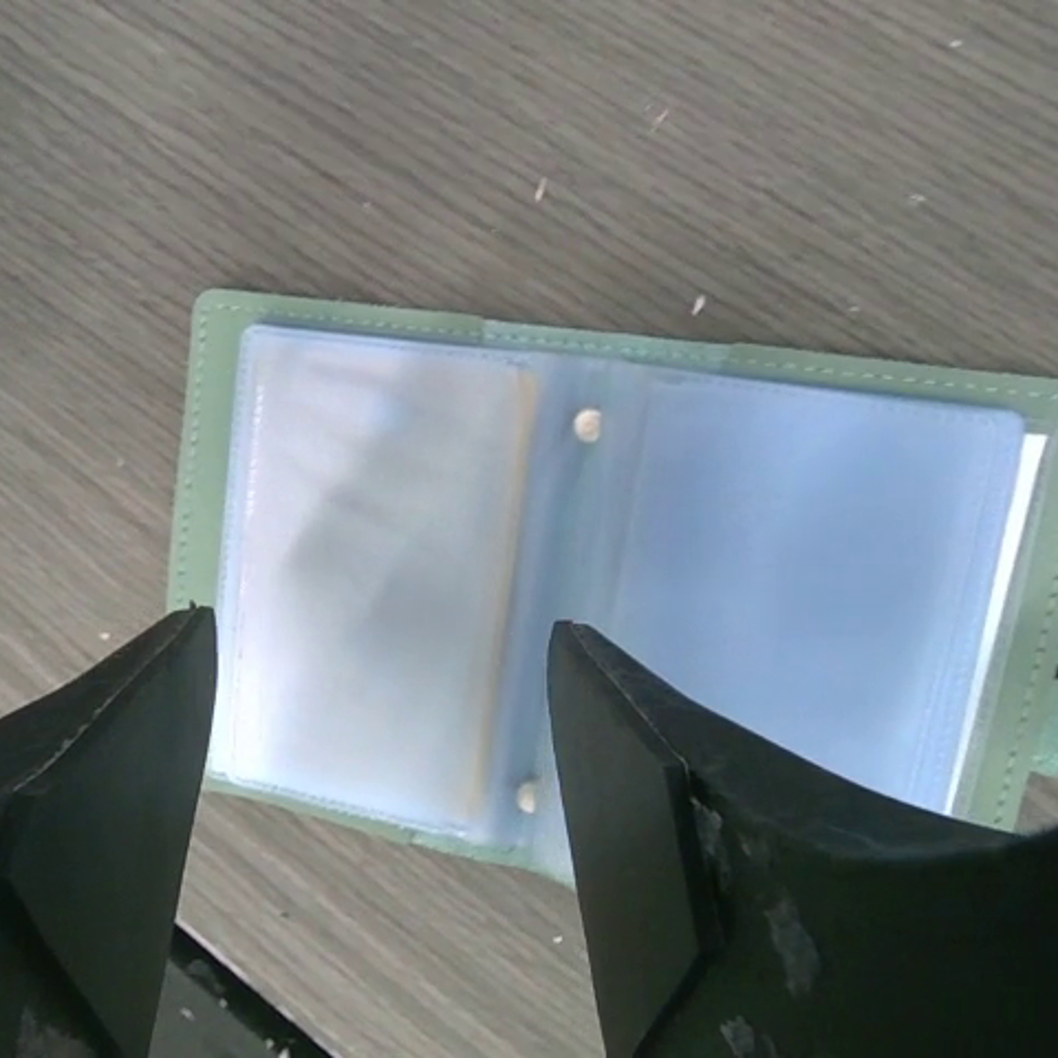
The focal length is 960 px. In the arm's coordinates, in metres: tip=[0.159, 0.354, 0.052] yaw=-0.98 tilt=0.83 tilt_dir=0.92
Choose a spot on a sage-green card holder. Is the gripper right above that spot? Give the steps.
Sage-green card holder: at (803, 516)
Where the gripper would land: (433, 604)
Gap right in the image ≈ 0.065 m
Gap up in the image ≈ 0.019 m
Image right, in the arm's axes = (cos(yaw), sin(yaw)) = (cos(-0.98), sin(-0.98)) = (0.557, -0.830)
Image up, in the arm's axes = (-sin(yaw), cos(yaw)) = (0.830, 0.557)
Move = gap right * image right + gap up * image up = 0.065 * (0.557, -0.830) + 0.019 * (0.830, 0.557) = (0.052, -0.043) m
New position = tip + move = (0.159, 0.354) + (0.052, -0.043) = (0.211, 0.311) m
Length of the move = sqrt(0.052^2 + (-0.043)^2) = 0.067 m
Lined up (within 0.02 m)? 0.067 >= 0.02, so no
